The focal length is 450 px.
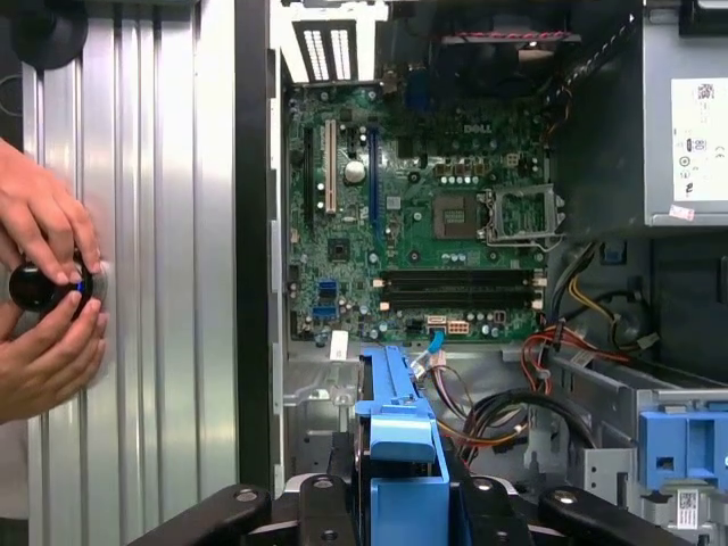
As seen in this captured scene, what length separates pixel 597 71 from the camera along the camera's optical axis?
339 millimetres

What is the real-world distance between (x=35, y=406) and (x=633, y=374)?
537 mm

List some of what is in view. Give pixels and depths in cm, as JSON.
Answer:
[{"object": "motherboard", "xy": [400, 249], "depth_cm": 42.5}]

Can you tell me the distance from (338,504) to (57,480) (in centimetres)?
49.0

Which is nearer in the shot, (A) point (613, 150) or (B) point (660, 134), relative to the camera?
(B) point (660, 134)

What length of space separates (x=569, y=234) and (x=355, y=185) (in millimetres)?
197

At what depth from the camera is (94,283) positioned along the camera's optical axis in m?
0.43

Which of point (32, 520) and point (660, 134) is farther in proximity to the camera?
point (32, 520)

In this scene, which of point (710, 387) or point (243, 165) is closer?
point (243, 165)

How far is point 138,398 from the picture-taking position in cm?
45.0

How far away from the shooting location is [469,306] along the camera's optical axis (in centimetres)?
42.1

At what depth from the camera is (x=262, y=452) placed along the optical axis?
27.2 centimetres

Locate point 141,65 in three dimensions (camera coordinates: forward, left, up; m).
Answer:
(0.445, 0.222, 0.213)

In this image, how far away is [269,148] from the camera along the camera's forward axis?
0.28 metres

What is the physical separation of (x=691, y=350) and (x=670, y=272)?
0.235ft

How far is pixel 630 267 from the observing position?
1.418ft

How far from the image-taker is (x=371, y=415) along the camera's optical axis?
13.0cm

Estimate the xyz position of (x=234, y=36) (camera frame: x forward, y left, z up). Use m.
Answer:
(0.271, 0.079, 0.147)
